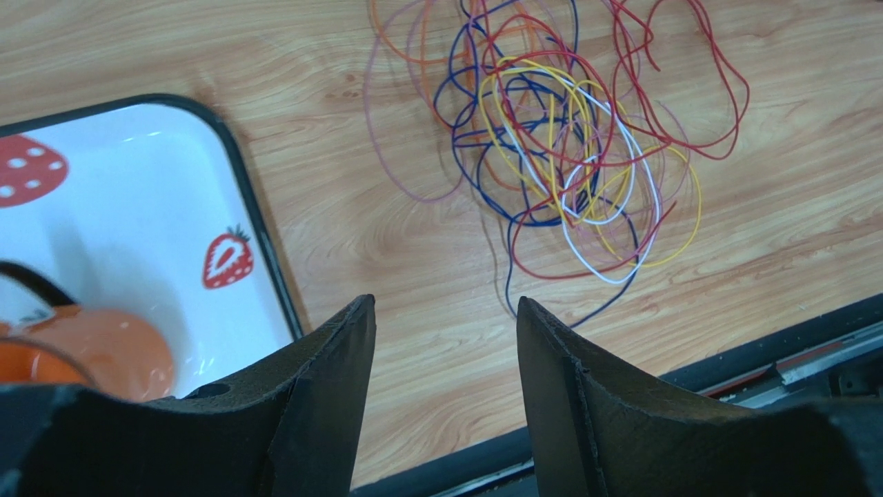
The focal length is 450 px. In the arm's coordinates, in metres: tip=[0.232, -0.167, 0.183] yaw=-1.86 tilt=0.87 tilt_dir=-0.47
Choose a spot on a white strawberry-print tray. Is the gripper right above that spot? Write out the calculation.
White strawberry-print tray: at (130, 216)
Where the gripper would land: (398, 273)
Error right in the picture ≈ -0.169 m
Error up in the picture ≈ 0.037 m
Picture right, in the arm's axes = (cos(yaw), sin(yaw)) = (cos(-1.86), sin(-1.86)) = (-0.285, -0.958)
Picture up, in the arm's axes = (-sin(yaw), cos(yaw)) = (0.958, -0.285)
Move = error right × picture right + error up × picture up = -0.169 × (-0.285, -0.958) + 0.037 × (0.958, -0.285) = (0.084, 0.151) m
Target = tip + move = (0.232, -0.167) + (0.084, 0.151) = (0.316, -0.016) m
Distance to move = √(0.084² + 0.151²) = 0.173 m
Lined up (within 0.02 m)? 0.173 ≥ 0.02, so no
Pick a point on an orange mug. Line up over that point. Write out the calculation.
Orange mug: at (96, 347)
Where the gripper would land: (398, 273)
Error right in the picture ≈ -0.157 m
Error up in the picture ≈ -0.031 m
Picture right, in the arm's axes = (cos(yaw), sin(yaw)) = (cos(-1.86), sin(-1.86)) = (-0.285, -0.958)
Picture up, in the arm's axes = (-sin(yaw), cos(yaw)) = (0.958, -0.285)
Move = error right × picture right + error up × picture up = -0.157 × (-0.285, -0.958) + (-0.031) × (0.958, -0.285) = (0.015, 0.159) m
Target = tip + move = (0.232, -0.167) + (0.015, 0.159) = (0.247, -0.008) m
Distance to move = √(0.015² + 0.159²) = 0.160 m
Lined up already (within 0.02 m)? 0.160 ≥ 0.02, so no
